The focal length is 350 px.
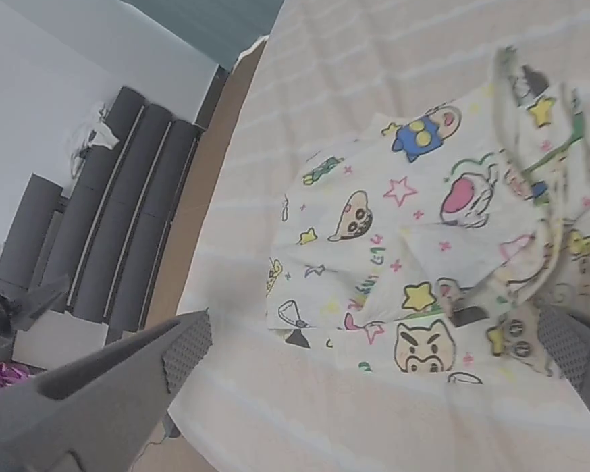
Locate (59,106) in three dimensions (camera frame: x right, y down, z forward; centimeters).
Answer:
(-130.6, -60.8, 166.6)

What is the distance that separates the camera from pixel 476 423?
0.209 m

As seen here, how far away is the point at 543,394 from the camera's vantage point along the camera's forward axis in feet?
0.595

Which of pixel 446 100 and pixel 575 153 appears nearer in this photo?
pixel 575 153

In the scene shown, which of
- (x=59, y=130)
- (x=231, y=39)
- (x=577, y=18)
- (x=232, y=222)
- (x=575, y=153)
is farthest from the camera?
(x=231, y=39)

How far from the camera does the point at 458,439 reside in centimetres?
21.5

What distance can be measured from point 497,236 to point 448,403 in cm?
12.5

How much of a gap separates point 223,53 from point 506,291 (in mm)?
2334

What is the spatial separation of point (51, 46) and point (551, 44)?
217.0 centimetres

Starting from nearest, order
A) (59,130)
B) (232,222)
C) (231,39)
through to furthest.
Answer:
(232,222), (59,130), (231,39)

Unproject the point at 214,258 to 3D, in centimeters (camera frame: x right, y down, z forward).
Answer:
(-12.2, 3.7, 54.7)

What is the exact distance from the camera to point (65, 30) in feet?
5.024

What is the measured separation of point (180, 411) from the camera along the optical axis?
0.493 metres

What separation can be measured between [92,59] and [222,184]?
5.437 ft

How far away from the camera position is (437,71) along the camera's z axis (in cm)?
31.4

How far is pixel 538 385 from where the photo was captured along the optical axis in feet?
0.606

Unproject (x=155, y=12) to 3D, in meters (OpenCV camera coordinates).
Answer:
(-0.889, -1.246, 1.760)

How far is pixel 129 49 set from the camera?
1764mm

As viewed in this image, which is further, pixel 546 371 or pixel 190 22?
pixel 190 22

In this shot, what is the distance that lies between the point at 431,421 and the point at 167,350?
0.716ft

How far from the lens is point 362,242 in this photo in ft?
0.932

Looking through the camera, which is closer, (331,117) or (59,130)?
(331,117)

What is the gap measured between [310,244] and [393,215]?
8.6 cm
